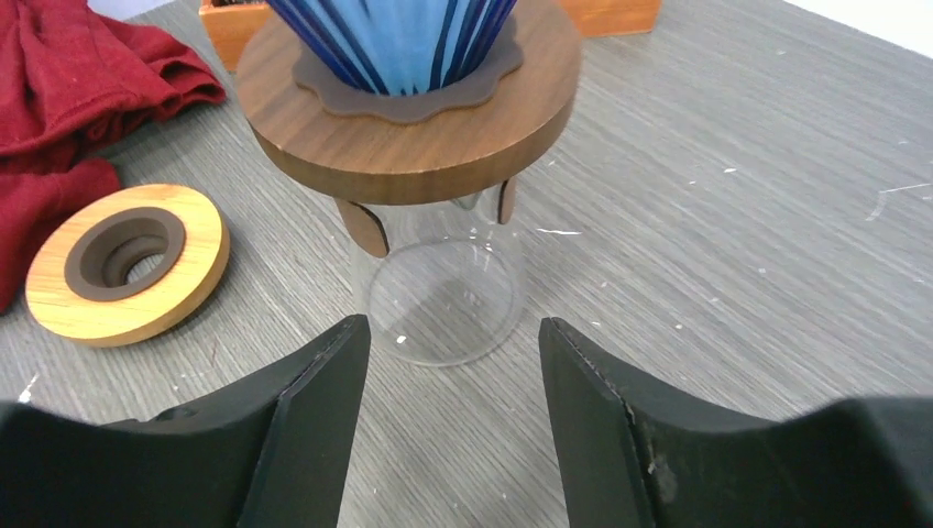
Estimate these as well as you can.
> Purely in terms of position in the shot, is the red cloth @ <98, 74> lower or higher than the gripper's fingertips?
higher
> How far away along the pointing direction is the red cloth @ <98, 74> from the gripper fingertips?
around 20.5 cm
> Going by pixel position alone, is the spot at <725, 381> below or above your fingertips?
below
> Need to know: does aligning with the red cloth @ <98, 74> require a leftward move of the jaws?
yes
